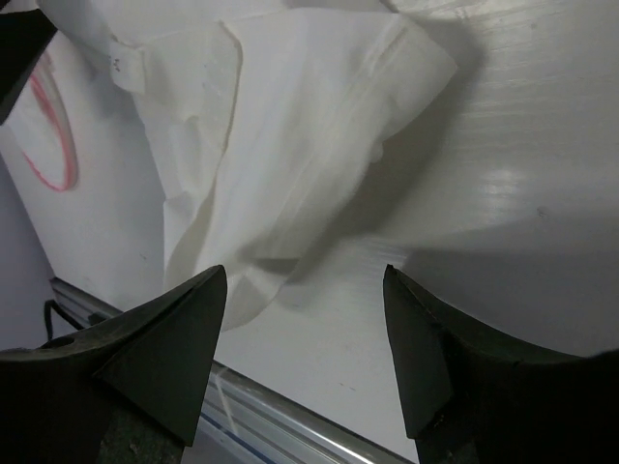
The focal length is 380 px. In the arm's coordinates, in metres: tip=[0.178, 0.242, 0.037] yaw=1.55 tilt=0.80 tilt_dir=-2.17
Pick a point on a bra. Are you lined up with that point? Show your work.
Bra: at (280, 145)
Going straight down, the gripper lands at: (347, 249)
Gap right in the picture ~ -0.002 m
Gap up in the picture ~ 0.053 m
Picture right, in the arm's axes = (cos(yaw), sin(yaw)) = (cos(1.55), sin(1.55)) = (0.021, 1.000)
Picture up, in the arm's axes = (-sin(yaw), cos(yaw)) = (-1.000, 0.021)
Move = gap right * picture right + gap up * picture up = -0.002 * (0.021, 1.000) + 0.053 * (-1.000, 0.021) = (-0.053, -0.001) m
Goal = tip + move = (0.178, 0.242) + (-0.053, -0.001) = (0.125, 0.241) m
Distance to move = sqrt((-0.053)**2 + (-0.001)**2) = 0.053 m
Lined up (within 0.02 m)? 0.053 >= 0.02, so no
